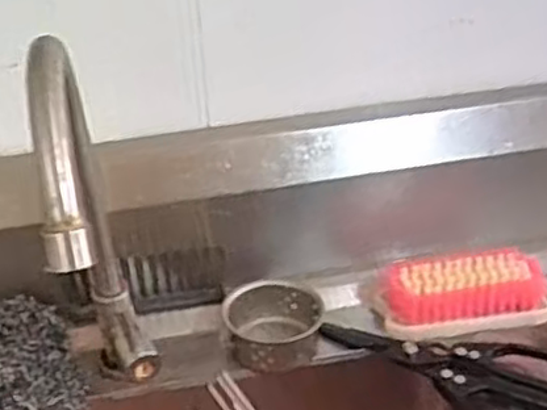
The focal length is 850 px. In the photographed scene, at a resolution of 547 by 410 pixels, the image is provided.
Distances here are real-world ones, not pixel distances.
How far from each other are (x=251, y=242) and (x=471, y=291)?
177 mm

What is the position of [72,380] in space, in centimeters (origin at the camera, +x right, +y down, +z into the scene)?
(-14.4, 12.6, 60.6)

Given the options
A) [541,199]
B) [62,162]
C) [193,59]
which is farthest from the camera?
[541,199]

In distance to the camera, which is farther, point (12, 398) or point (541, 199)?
point (541, 199)

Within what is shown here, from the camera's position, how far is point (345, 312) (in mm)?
689

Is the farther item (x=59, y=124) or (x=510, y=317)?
(x=510, y=317)

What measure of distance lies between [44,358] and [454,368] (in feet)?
0.97

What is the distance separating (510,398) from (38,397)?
0.33m

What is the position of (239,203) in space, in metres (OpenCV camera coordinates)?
(-0.027, -0.002, 0.672)

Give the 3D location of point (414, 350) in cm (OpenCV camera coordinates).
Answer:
(10.4, 10.7, 63.1)

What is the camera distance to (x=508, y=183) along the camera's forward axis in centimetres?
78.4

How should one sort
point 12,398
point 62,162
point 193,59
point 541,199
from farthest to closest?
point 541,199 > point 193,59 > point 12,398 > point 62,162

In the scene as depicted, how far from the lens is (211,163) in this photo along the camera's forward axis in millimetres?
655

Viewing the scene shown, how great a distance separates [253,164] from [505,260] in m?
0.22

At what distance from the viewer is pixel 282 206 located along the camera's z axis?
684 millimetres

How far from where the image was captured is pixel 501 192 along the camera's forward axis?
786 millimetres

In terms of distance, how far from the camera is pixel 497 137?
697mm

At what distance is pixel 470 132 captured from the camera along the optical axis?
0.70 m

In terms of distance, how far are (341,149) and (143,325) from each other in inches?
8.40

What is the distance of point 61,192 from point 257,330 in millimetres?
328

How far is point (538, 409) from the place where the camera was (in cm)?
57.6

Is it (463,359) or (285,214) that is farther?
(285,214)

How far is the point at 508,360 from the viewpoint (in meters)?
0.63
